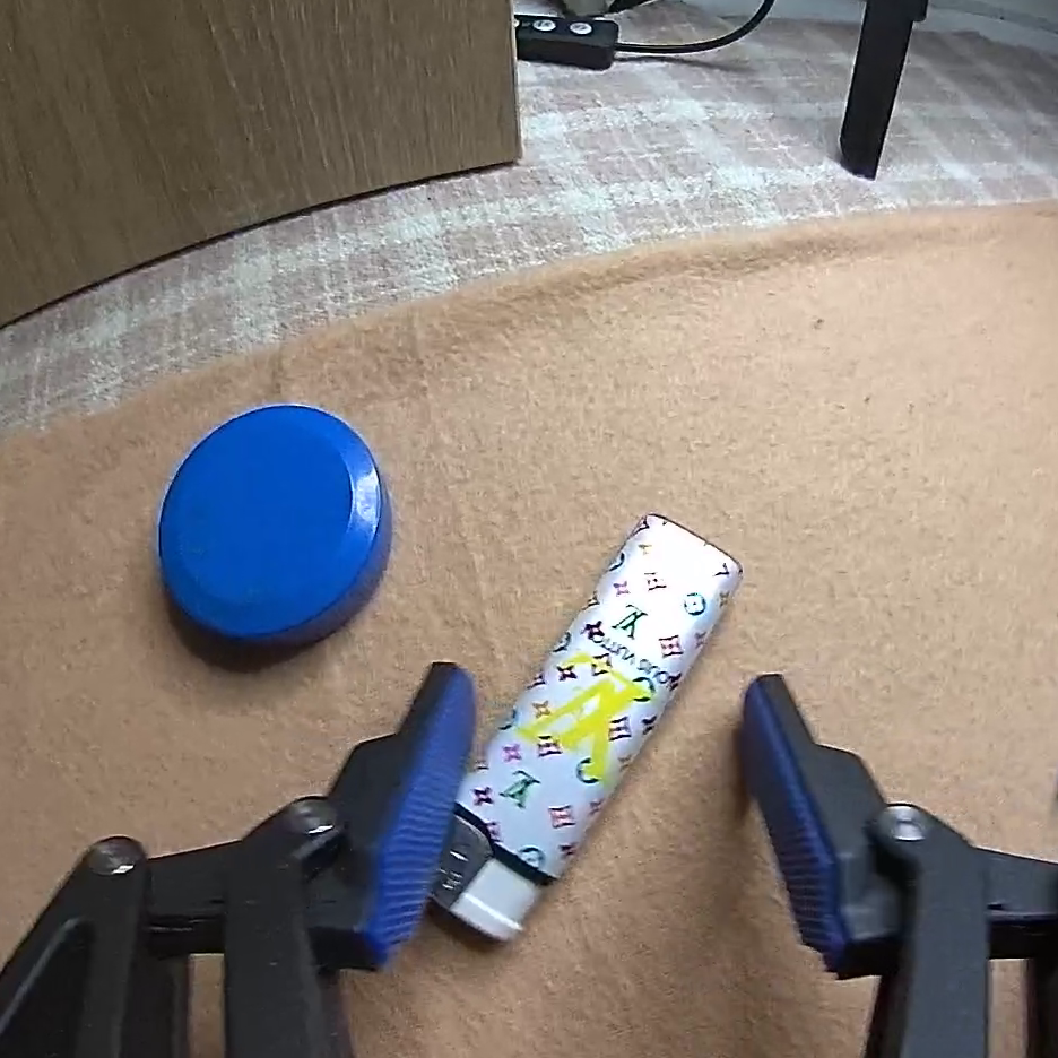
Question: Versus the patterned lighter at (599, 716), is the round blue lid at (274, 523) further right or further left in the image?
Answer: Left.

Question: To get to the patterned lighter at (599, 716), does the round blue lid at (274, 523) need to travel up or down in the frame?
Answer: Down.

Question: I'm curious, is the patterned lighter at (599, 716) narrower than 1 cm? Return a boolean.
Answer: False

